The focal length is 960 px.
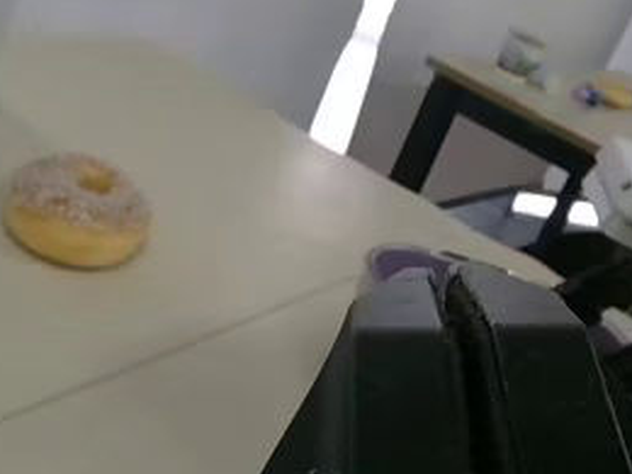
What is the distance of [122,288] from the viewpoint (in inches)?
19.69

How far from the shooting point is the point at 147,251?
546mm

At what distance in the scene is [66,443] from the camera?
37.9cm

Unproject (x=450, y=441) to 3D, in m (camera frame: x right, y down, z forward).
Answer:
(0.009, 0.014, 0.065)

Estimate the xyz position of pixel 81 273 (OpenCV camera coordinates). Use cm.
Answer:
(-12.0, 1.9, 49.8)

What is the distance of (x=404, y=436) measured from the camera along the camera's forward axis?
65 mm

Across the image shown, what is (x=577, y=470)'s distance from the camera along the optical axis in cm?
6.3

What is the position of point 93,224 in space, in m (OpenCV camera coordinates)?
(-0.114, -0.006, 0.498)

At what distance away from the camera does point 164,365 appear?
1.481ft

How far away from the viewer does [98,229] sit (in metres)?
0.499

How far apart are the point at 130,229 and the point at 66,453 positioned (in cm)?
16.8

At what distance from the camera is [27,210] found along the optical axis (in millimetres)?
492

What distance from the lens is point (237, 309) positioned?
52.0 cm
